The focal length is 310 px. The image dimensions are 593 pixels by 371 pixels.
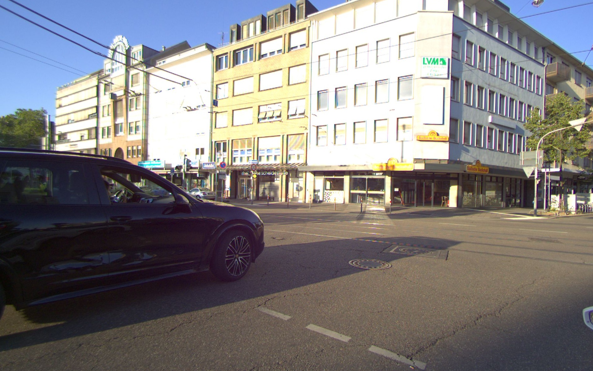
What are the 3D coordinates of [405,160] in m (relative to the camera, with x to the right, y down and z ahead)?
(7.67, -1.66, 21.74)

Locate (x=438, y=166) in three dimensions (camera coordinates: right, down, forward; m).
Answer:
(9.72, -1.24, 21.10)

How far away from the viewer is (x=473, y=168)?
22161 mm

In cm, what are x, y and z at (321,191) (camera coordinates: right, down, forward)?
(225, 53, 2755)

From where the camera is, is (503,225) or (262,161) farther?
(262,161)

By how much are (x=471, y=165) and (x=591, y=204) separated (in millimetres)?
16043

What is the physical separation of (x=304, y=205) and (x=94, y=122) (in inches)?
1780

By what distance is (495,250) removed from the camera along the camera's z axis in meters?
7.24

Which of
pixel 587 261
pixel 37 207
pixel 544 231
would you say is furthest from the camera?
pixel 544 231

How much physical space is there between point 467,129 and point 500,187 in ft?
23.7

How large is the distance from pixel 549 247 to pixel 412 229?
3.65 m

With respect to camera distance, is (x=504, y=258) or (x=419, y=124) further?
(x=419, y=124)

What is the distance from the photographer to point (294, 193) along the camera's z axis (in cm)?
2959

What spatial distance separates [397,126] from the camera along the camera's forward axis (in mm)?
23944

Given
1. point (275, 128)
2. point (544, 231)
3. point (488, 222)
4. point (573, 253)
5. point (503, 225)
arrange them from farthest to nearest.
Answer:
point (275, 128) → point (488, 222) → point (503, 225) → point (544, 231) → point (573, 253)

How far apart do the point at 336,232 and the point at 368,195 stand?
20456mm

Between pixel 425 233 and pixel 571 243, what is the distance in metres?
3.75

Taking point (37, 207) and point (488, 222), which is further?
point (488, 222)

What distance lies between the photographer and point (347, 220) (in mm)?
12992

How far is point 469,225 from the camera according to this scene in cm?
1260

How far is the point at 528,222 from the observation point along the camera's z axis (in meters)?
14.5

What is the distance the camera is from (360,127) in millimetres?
25665

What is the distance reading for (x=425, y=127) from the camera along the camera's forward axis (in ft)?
75.5
